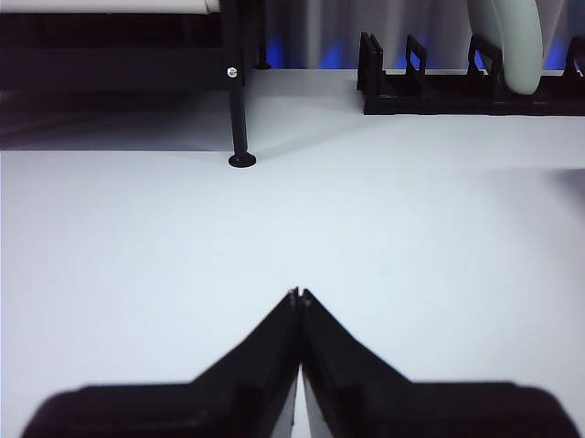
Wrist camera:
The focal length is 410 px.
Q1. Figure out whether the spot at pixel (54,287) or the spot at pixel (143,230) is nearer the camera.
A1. the spot at pixel (54,287)

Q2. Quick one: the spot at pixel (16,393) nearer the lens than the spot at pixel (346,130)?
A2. yes

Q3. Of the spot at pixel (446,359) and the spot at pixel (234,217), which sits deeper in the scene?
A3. the spot at pixel (234,217)

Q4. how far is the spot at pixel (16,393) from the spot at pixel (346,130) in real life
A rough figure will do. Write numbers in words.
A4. forty-one centimetres

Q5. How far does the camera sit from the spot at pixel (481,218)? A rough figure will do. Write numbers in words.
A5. thirty-five centimetres

